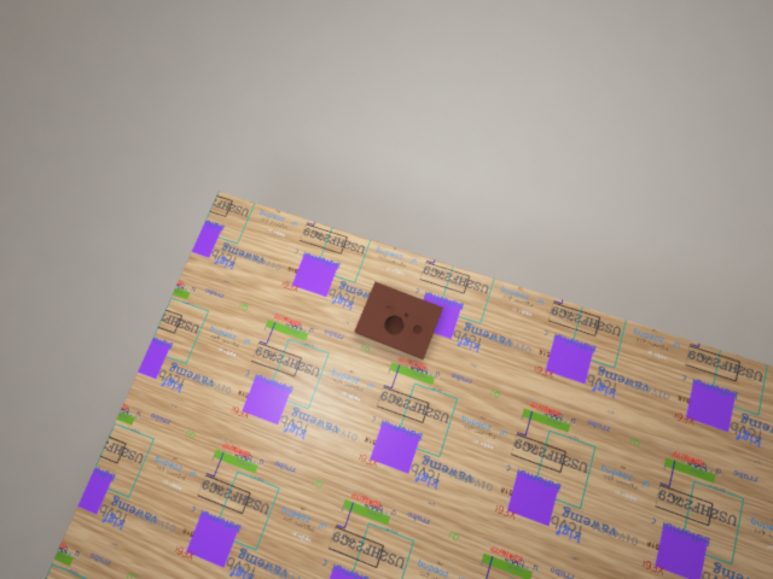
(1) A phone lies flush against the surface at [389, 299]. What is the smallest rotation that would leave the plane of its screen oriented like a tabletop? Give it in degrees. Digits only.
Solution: 0
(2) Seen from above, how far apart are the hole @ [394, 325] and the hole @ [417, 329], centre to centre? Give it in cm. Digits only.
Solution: 5.2
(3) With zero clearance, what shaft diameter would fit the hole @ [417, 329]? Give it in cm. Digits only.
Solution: 2.0
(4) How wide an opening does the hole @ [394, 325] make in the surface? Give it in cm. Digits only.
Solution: 4.3
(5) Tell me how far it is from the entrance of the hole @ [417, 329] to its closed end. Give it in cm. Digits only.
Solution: 1.0
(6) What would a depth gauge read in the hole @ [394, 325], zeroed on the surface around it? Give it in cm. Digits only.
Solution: 2.5
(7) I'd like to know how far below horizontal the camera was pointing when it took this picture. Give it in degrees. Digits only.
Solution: 77
